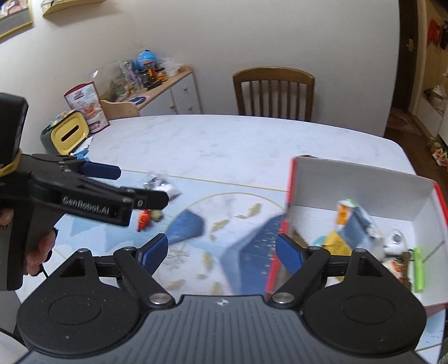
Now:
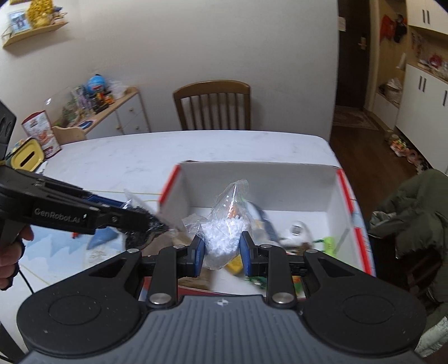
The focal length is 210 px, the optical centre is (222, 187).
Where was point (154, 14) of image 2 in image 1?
out of view
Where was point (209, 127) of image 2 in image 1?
[267, 114]
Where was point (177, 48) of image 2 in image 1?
[237, 30]
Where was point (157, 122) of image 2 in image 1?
[209, 104]
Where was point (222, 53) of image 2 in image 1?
[285, 40]
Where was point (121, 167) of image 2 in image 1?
[192, 150]
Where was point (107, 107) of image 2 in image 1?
[160, 84]
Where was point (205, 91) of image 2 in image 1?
[267, 77]
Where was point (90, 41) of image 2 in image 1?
[139, 16]
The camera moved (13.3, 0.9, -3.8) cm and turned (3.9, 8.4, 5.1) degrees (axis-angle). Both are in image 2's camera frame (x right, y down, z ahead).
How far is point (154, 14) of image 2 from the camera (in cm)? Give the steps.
Match in image 1: out of view, so can't triangulate
Depth ≈ 86.9 cm
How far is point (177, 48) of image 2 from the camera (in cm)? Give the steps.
Match in image 1: (237, 30)
Lens distortion: too large to triangulate
Depth ≈ 102.0 cm
